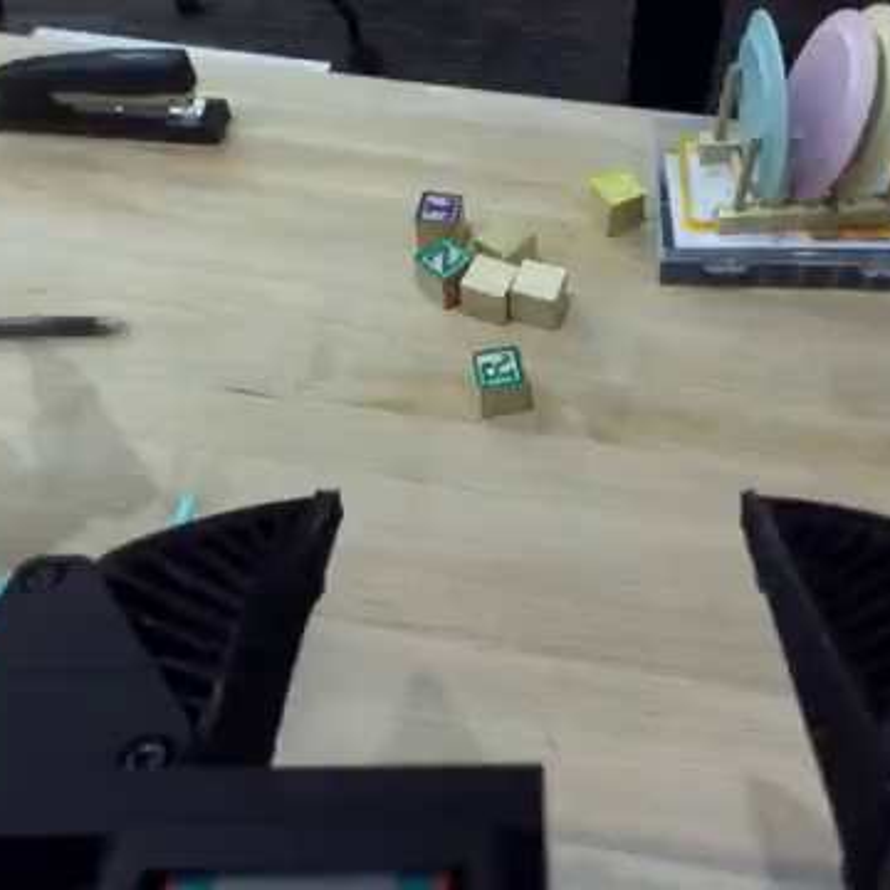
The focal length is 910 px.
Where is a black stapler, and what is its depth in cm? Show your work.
Pixel: (107, 95)
Opposite edges: (105, 50), (105, 137)
Apparent size = 137 − 50 = 87 px
True size ≈ 6.3 cm
Depth = focal length × true size ÷ apparent size = 910 × 6.3 ÷ 87 = 65.9 cm
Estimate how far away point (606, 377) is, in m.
0.578
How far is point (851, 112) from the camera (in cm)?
52.6
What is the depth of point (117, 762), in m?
0.107
